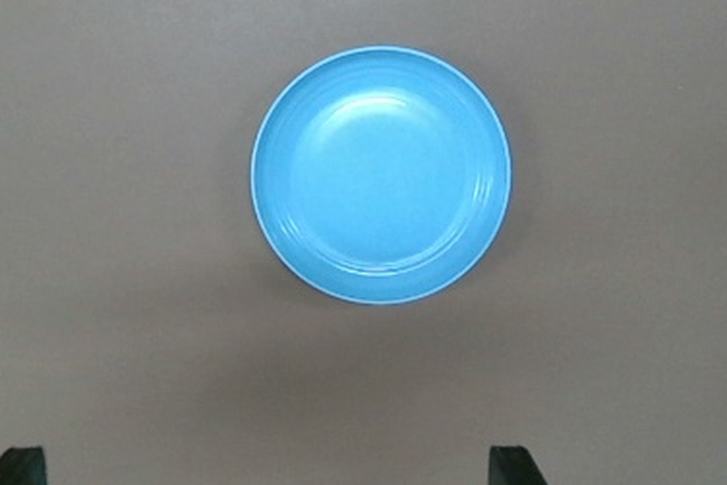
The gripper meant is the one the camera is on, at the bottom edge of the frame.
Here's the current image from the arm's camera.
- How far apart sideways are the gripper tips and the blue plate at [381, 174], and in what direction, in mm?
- Estimate: 60 mm right.
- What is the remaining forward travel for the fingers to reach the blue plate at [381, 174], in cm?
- I'd say 42.7 cm.
